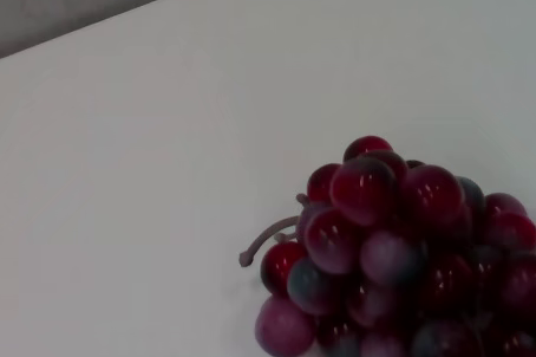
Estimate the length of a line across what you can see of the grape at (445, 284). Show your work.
Physical span: about 1.1 cm
Opposite edges: (426, 275), (467, 295)
Apparent span = sqrt((467 - 426)^2 + (295 - 275)^2) = 46 px
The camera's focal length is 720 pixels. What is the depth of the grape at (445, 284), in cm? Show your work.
Depth = focal length * physical span / apparent span = 720 * 1.1 / 46 = 17.2 cm
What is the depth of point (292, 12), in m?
0.325
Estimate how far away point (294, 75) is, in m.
0.296
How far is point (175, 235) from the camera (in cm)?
25.3
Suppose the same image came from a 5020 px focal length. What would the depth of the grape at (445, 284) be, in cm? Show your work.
Depth = focal length * physical span / apparent span = 5020 * 1.1 / 46 = 120.0 cm
